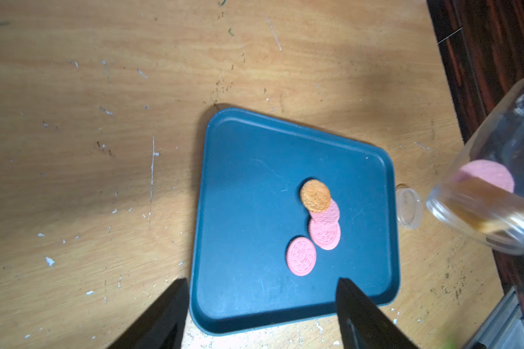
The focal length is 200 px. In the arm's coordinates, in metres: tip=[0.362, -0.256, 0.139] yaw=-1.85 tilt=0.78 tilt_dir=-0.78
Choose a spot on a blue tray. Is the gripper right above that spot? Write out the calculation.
Blue tray: at (262, 154)
Where the gripper would land: (207, 252)
Offset right in the picture ≈ 0.061 m
Offset up in the picture ≈ 0.106 m
Picture right, in the arm's axes = (cos(yaw), sin(yaw)) = (cos(-1.85), sin(-1.85)) = (-0.276, -0.961)
Picture up, in the arm's axes = (-sin(yaw), cos(yaw)) = (0.961, -0.276)
Move = offset right · picture right + offset up · picture up = 0.061 · (-0.276, -0.961) + 0.106 · (0.961, -0.276) = (0.085, -0.088) m
New position = tip + move = (0.362, -0.256) + (0.085, -0.088) = (0.447, -0.344) m
Distance to move = √(0.085² + (-0.088)²) = 0.122 m
Lined up (within 0.02 m)? 0.122 ≥ 0.02, so no
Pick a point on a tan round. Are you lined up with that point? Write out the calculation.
Tan round: at (315, 193)
Where the gripper would land: (207, 252)
Offset right in the picture ≈ 0.134 m
Offset up in the picture ≈ 0.063 m
Picture right, in the arm's axes = (cos(yaw), sin(yaw)) = (cos(-1.85), sin(-1.85)) = (-0.276, -0.961)
Picture up, in the arm's axes = (-sin(yaw), cos(yaw)) = (0.961, -0.276)
Move = offset right · picture right + offset up · picture up = 0.134 · (-0.276, -0.961) + 0.063 · (0.961, -0.276) = (0.024, -0.146) m
New position = tip + move = (0.362, -0.256) + (0.024, -0.146) = (0.386, -0.402) m
Distance to move = √(0.024² + (-0.146)²) = 0.148 m
Lined up (within 0.02 m)? 0.148 ≥ 0.02, so no
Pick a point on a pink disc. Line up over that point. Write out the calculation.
Pink disc: at (301, 251)
Where the gripper would land: (207, 252)
Offset right in the picture ≈ 0.115 m
Offset up in the picture ≈ -0.006 m
Picture right, in the arm's axes = (cos(yaw), sin(yaw)) = (cos(-1.85), sin(-1.85)) = (-0.276, -0.961)
Picture up, in the arm's axes = (-sin(yaw), cos(yaw)) = (0.961, -0.276)
Move = offset right · picture right + offset up · picture up = 0.115 · (-0.276, -0.961) + (-0.006) · (0.961, -0.276) = (-0.038, -0.109) m
New position = tip + move = (0.362, -0.256) + (-0.038, -0.109) = (0.324, -0.365) m
Distance to move = √((-0.038)² + (-0.109)²) = 0.115 m
Lined up before moving (within 0.02 m)? 0.115 ≥ 0.02, so no
